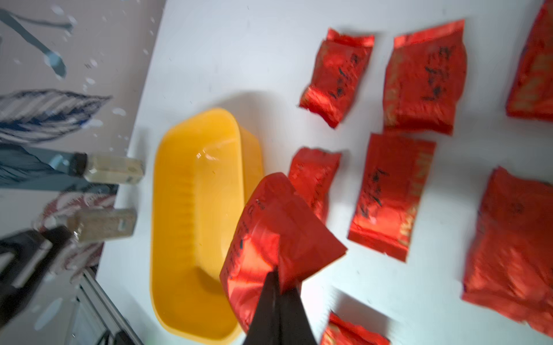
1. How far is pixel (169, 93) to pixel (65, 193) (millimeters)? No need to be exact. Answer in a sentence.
The vector from pixel (169, 93) to pixel (65, 193) has a length of 326 millimetres.
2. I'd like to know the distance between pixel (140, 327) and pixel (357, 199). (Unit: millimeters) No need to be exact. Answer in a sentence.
The distance of pixel (140, 327) from pixel (357, 199) is about 450 millimetres.
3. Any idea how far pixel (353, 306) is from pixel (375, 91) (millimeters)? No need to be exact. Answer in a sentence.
Measured in 3D, the distance from pixel (353, 306) to pixel (375, 91) is 217 millimetres.
